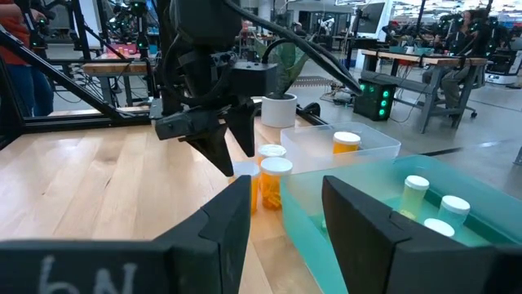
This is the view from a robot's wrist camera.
The orange bottle is positioned to the gripper's right.
Measured along the approach axis, the fingertips are short of the orange bottle by 14 in.
